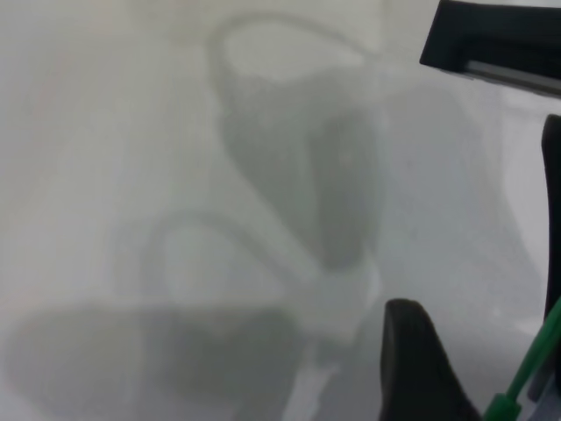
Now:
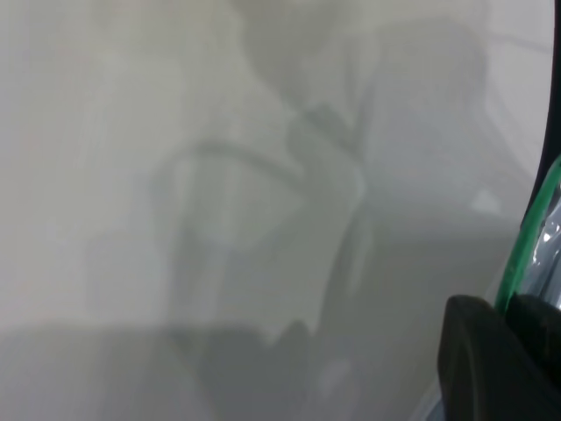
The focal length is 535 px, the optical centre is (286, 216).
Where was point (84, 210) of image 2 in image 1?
[27, 239]
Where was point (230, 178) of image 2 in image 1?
[186, 203]
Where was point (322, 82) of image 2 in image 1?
[289, 100]
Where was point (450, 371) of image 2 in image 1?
on the gripper
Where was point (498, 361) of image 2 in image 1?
on the gripper
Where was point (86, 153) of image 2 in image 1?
[32, 179]
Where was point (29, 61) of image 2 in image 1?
out of view
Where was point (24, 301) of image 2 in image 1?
out of view
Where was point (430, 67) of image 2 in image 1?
[407, 82]
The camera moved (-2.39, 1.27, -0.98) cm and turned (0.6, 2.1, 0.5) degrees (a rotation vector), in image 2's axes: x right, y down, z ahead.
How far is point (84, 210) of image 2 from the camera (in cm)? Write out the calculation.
Match in image 1: (27, 239)
Lens distortion: small
With the camera's turn undone = (27, 239) rotated by (-0.6, -2.1, -0.5) degrees = (2, 247)
Shift in x = 2 − 84 = -82 px
Pixels from centre = 2 − 286 = -284 px
Depth = (focal length × move right − pixels from centre × move ahead) / shift = (535 × (-2.39) − (-284) × (-0.98)) / (-82) = (-1278.65 − 278.32) / (-82) = -1556.97 / (-82) = 19.0 cm
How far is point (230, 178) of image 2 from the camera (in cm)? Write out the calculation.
Match in image 1: (186, 203)
Lens distortion: small
With the camera's turn undone = (186, 203) rotated by (-0.6, -2.1, -0.5) degrees = (165, 209)
Shift in x = 165 − 230 = -65 px
Pixels from centre = 165 − 286 = -121 px
Depth = (focal length × move right − pixels from centre × move ahead) / shift = (535 × (-2.39) − (-121) × (-0.98)) / (-65) = (-1278.65 − 118.58) / (-65) = -1397.23 / (-65) = 21.5 cm
